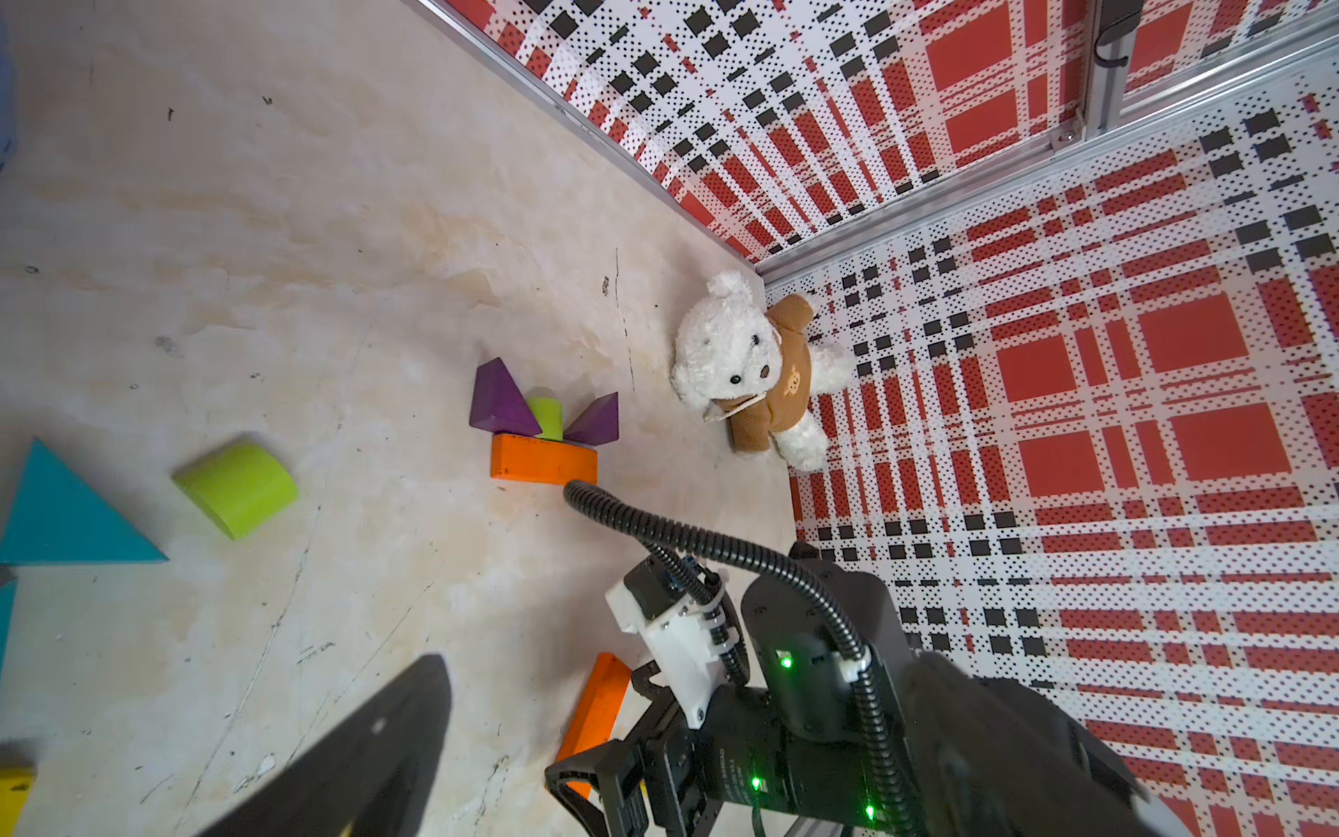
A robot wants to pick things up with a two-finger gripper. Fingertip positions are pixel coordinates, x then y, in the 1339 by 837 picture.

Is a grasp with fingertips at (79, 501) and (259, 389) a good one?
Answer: No

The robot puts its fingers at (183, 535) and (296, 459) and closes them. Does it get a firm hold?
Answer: Yes

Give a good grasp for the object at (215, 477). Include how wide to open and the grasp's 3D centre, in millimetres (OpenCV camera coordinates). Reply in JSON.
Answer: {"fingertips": [[151, 554], [308, 436]], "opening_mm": 73, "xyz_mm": [-210, 33, 225]}

